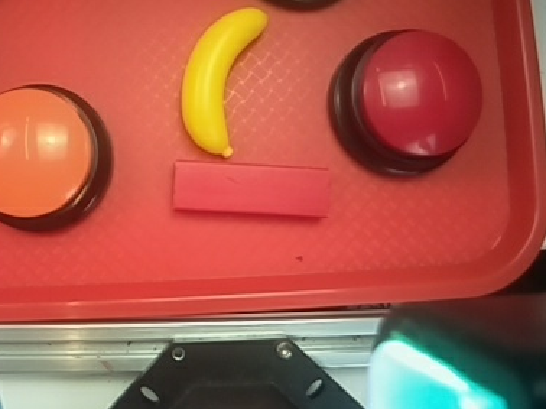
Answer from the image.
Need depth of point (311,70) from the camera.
I'd say 12.2 inches.

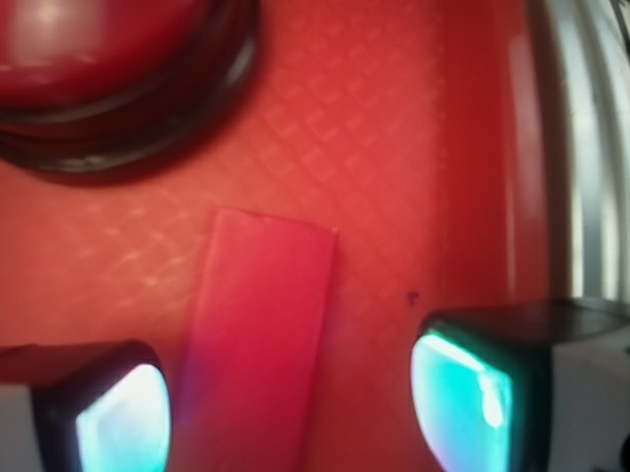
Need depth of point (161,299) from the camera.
I'd say 3.5 inches.

